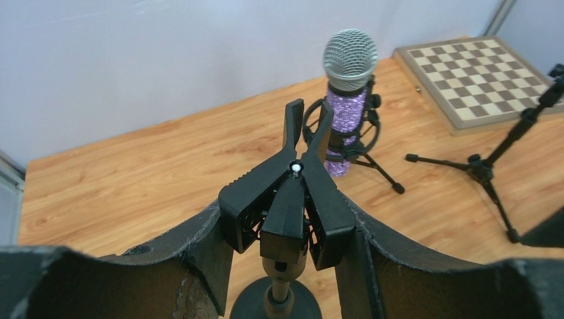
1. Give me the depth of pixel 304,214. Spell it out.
One hundred six millimetres.
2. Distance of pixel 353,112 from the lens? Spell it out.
Three hundred nineteen millimetres.
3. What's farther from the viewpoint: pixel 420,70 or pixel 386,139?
Pixel 420,70.
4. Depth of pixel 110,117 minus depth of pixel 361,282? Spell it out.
Four hundred seventy-one millimetres.
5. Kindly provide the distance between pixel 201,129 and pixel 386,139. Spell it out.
Three hundred eighty millimetres.
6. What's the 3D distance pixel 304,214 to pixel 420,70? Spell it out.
Six hundred eighty-three millimetres.
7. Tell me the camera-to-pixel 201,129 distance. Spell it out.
Five hundred ninety-nine millimetres.
